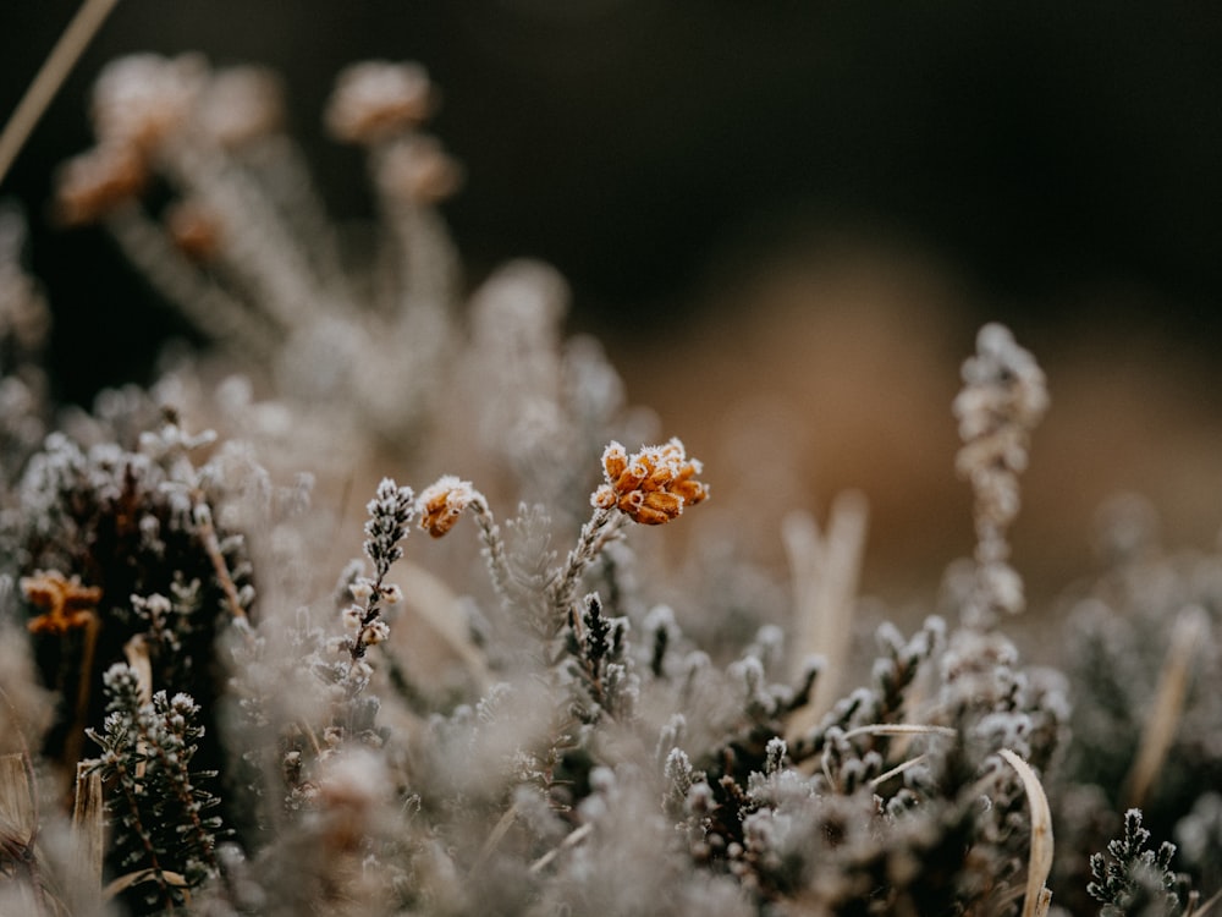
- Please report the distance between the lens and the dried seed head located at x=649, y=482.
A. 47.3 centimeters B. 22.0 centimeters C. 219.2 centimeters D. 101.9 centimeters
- B. 22.0 centimeters
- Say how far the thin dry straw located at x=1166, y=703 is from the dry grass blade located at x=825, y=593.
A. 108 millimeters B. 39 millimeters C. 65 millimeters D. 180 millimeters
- C. 65 millimeters
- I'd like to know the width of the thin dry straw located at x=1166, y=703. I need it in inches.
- 0.2 inches
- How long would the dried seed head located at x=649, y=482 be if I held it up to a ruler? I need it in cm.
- 1.6 centimeters
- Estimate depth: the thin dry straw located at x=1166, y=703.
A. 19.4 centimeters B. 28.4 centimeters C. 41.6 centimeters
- B. 28.4 centimeters
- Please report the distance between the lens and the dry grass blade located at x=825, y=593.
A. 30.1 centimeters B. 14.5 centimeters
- A. 30.1 centimeters
